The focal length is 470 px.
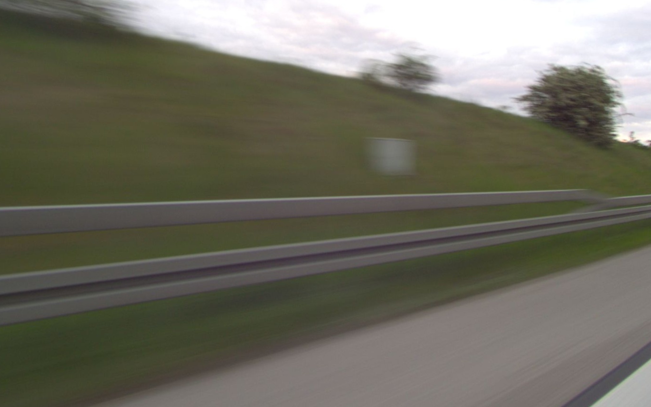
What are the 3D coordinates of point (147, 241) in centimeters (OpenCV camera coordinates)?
(-240, 48, 645)

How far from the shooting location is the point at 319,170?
10.7 m

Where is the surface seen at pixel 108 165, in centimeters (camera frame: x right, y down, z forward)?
(-364, -62, 794)

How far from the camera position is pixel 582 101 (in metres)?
30.8

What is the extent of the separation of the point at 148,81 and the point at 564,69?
29.0m

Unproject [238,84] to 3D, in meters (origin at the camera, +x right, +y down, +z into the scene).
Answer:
(-2.78, -3.63, 14.83)

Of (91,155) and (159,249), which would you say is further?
(91,155)

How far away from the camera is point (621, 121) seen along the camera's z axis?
3266 cm

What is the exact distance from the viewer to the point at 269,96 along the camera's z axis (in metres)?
14.5

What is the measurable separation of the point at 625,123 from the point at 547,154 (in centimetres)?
1551

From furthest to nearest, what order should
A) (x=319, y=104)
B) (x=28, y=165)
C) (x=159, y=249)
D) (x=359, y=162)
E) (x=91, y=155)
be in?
(x=319, y=104)
(x=359, y=162)
(x=91, y=155)
(x=28, y=165)
(x=159, y=249)

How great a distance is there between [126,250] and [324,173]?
210 inches

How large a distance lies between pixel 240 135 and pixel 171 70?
446 centimetres

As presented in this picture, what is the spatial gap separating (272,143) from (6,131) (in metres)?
5.41

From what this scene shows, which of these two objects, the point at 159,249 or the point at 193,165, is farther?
the point at 193,165

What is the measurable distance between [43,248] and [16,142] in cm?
248

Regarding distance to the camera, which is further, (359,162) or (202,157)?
(359,162)

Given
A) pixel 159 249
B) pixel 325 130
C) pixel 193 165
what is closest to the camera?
pixel 159 249

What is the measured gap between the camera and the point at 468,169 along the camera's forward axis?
15.3 metres

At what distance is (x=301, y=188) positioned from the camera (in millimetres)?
9633

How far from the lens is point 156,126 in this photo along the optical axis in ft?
32.7

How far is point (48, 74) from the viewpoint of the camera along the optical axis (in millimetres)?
10153

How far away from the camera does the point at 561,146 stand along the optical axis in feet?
79.9
